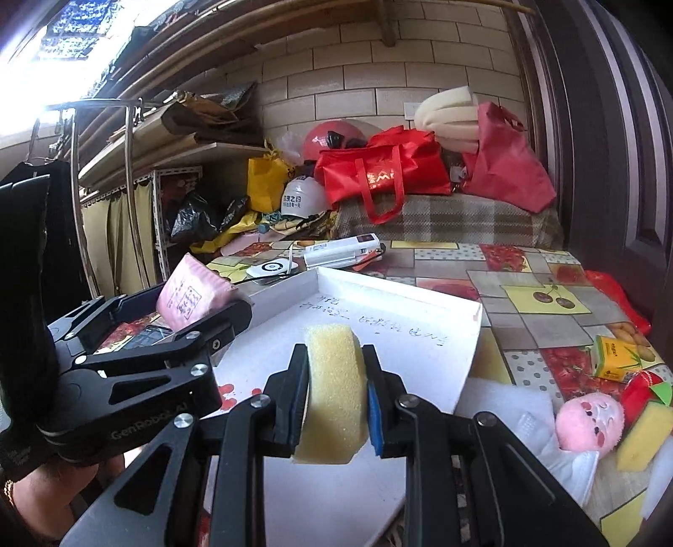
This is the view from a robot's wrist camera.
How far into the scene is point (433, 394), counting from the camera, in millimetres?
Around 199 mm.
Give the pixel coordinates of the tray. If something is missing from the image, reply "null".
(420, 311)
